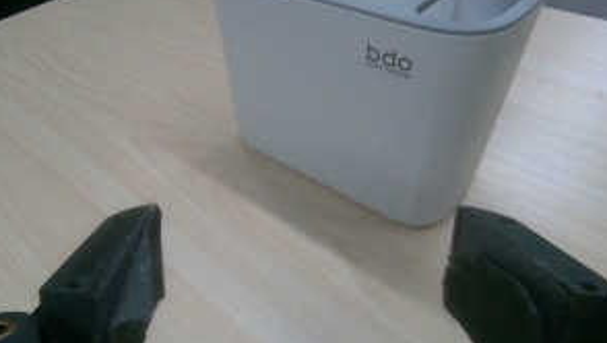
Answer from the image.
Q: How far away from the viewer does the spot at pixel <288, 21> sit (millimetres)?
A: I'd estimate 205 mm.
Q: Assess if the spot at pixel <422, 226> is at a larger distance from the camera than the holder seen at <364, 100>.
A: Yes
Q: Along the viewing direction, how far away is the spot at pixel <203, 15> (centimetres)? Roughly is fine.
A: Roughly 43 cm from the viewpoint.
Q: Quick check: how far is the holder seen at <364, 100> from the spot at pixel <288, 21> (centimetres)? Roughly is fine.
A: I'd say 5 cm.
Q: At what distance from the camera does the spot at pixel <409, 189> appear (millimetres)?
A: 222 mm.
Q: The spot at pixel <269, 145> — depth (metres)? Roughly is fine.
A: Estimated at 0.27 m.
